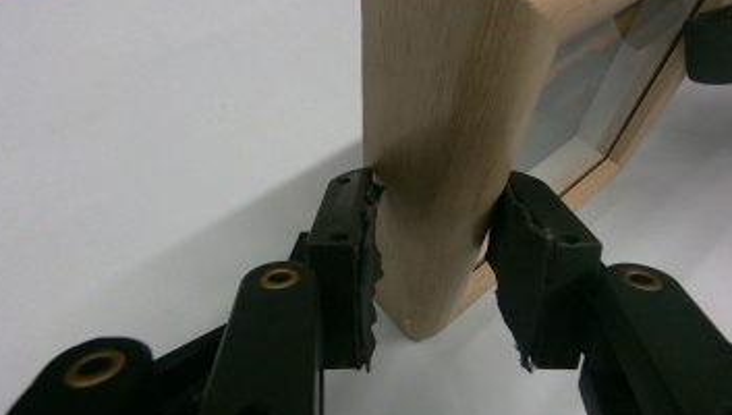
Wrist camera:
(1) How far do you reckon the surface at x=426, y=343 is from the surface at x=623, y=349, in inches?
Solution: 3.7 in
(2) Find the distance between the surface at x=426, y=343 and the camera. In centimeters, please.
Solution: 14.8 cm
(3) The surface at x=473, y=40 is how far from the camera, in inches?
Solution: 2.4 in
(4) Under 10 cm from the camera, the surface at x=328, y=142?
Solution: No
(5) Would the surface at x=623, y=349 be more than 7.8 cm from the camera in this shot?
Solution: No
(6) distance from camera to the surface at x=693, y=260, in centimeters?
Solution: 16.8 cm
